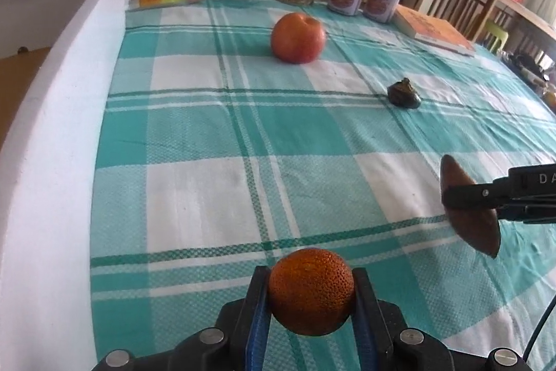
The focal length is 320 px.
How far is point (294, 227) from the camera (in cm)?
22.1
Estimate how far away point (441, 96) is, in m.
0.43
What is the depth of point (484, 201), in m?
0.20
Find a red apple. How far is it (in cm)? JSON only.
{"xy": [298, 37], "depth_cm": 33.8}
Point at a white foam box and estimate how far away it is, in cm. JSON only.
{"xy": [46, 142], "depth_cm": 10.6}
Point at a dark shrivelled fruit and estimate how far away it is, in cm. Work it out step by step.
Location: (403, 94)
Edge pixels: (394, 82), (410, 109)
Size in pixels = sqrt((410 - 394)^2 + (109 - 82)^2) = 31 px
Physical size ≈ 3.7 cm
Distance from the camera = focal length * physical size / size in pixels = 320 * 3.7 / 31 = 38.2 cm
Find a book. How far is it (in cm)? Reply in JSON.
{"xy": [435, 32], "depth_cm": 60.3}
